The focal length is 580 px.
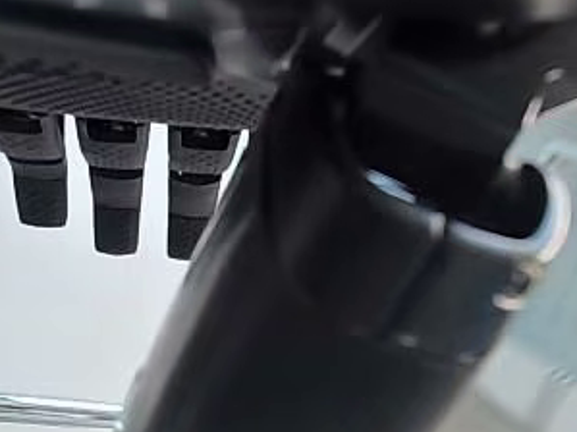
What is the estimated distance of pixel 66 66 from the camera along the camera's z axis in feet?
0.20

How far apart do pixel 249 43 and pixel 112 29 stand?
1.2cm

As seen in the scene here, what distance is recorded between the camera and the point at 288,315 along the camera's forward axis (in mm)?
56

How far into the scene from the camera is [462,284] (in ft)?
0.18

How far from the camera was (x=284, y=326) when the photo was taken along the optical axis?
0.186ft

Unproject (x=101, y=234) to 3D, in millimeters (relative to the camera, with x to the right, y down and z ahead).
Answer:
(-66, 6, 201)

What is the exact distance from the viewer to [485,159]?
59 millimetres

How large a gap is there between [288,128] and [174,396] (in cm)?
3.1

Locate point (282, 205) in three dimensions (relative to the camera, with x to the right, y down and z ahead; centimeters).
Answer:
(-0.1, -0.1, 5.5)

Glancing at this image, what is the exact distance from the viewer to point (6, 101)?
0.252 ft

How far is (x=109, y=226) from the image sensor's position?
0.19 m

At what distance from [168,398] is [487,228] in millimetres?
37

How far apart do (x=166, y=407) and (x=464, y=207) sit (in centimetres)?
3.7

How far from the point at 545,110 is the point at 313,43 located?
1.00 inches

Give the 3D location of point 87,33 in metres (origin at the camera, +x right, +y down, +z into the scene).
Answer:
(-0.018, -0.017, 0.054)

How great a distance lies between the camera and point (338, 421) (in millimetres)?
60

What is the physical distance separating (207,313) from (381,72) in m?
0.03

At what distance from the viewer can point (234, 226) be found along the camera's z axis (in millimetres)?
58
